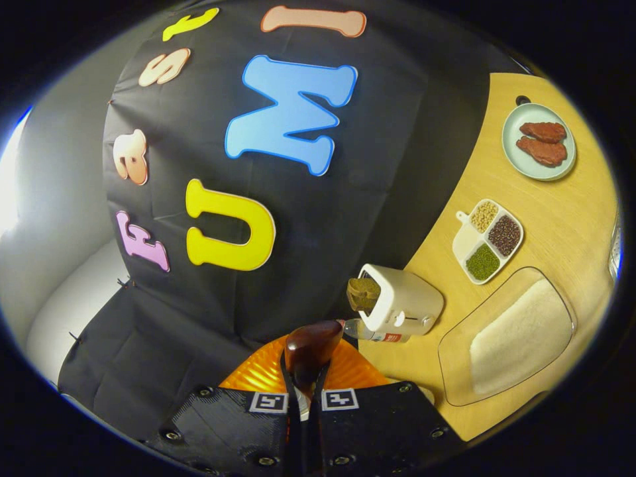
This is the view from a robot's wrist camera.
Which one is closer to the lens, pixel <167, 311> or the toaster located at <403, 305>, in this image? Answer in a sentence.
The toaster located at <403, 305> sits closer.
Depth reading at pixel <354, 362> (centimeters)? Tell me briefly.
Around 9.3 centimetres.
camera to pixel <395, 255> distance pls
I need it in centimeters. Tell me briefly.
62.7 centimetres from the camera.
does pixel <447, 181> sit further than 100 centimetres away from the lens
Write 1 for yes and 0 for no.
0
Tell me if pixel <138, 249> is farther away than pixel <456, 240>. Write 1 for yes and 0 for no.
1
